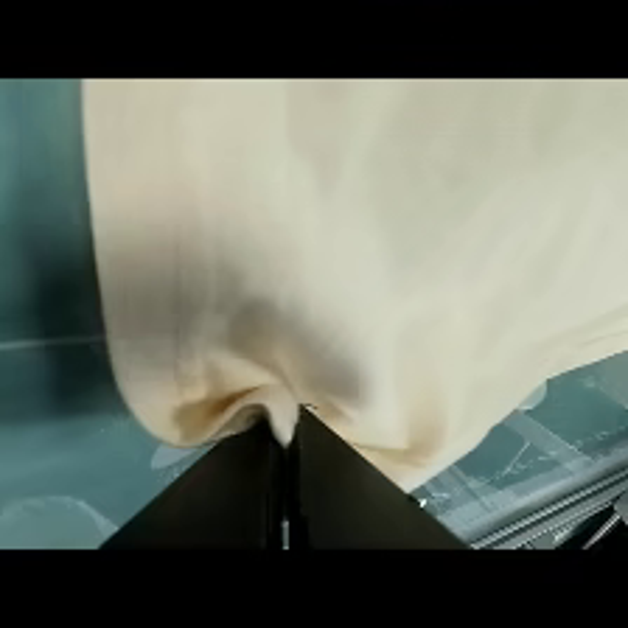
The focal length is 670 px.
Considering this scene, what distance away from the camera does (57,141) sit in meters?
0.102

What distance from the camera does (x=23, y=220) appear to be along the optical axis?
107 millimetres

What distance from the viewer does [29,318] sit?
11.9 cm

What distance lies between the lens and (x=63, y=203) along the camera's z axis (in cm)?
10.8

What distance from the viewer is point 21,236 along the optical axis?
4.29 inches

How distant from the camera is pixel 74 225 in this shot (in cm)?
11.2

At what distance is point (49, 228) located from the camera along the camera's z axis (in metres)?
0.110

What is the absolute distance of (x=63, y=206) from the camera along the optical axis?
0.357 feet

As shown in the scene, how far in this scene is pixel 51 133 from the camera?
101 mm
